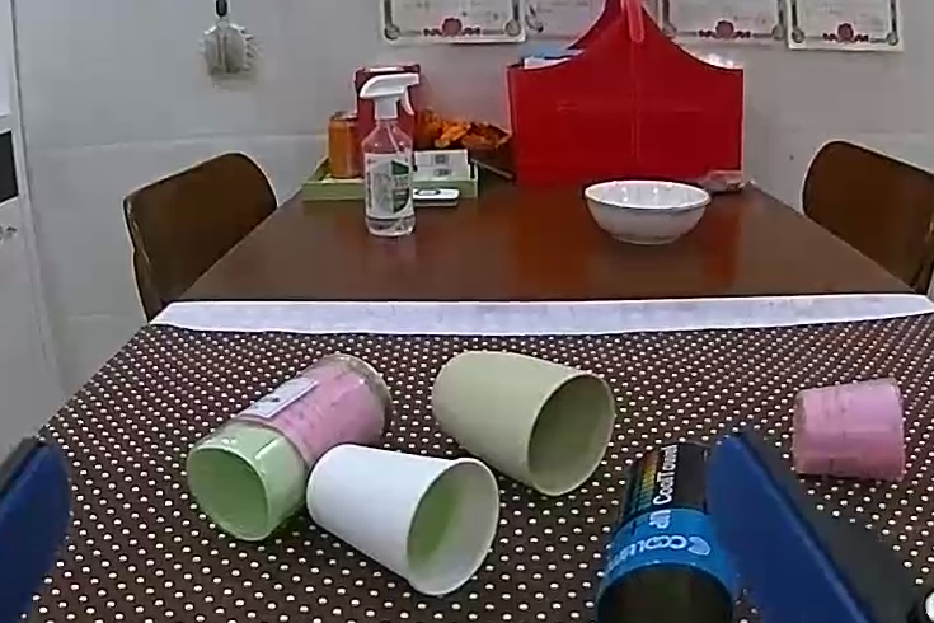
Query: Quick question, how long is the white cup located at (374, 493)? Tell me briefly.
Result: It's 103 millimeters long.
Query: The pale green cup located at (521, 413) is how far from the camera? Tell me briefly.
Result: I'd say 439 millimeters.
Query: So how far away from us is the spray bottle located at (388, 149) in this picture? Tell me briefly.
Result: Estimated at 1055 millimeters.
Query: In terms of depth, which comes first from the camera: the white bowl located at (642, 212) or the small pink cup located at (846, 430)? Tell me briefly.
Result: I'd say the small pink cup.
